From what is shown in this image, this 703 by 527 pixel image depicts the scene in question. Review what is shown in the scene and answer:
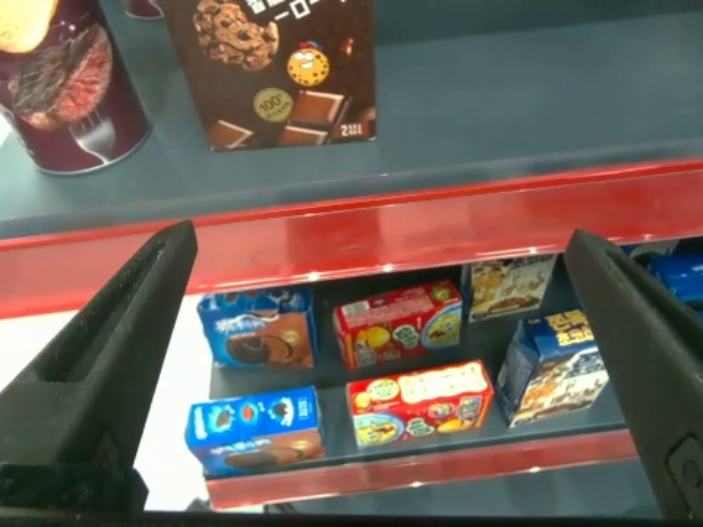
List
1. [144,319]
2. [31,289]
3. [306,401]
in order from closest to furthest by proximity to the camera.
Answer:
[144,319] < [31,289] < [306,401]

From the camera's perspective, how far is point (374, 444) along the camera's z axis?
0.515 meters

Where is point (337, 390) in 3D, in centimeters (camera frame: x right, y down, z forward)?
(-1.7, 15.0, 56.5)

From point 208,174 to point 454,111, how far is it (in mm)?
140

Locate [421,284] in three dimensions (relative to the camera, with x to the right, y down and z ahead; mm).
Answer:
(84, 26, 586)

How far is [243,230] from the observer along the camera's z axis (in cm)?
22.8

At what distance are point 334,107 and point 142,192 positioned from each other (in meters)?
0.104

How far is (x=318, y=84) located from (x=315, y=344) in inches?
15.98

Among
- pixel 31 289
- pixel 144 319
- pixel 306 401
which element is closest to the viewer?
pixel 144 319

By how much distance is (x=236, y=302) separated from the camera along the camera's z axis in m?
0.530

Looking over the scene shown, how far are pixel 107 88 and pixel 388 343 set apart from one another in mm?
425

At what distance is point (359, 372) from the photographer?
0.588 m

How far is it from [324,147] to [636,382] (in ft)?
0.628

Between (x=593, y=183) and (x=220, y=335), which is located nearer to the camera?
(x=593, y=183)

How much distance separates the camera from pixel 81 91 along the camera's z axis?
22.2cm

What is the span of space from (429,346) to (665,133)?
0.390 metres

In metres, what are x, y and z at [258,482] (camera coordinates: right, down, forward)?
(-0.102, 0.238, 0.513)

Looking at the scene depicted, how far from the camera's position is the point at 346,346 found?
1.851 feet

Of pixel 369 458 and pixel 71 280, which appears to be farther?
pixel 369 458

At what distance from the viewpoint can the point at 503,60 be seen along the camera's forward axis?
0.994 ft

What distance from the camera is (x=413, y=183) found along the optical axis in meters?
0.239

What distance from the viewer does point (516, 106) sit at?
0.273 metres

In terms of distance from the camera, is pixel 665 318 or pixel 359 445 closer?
pixel 665 318
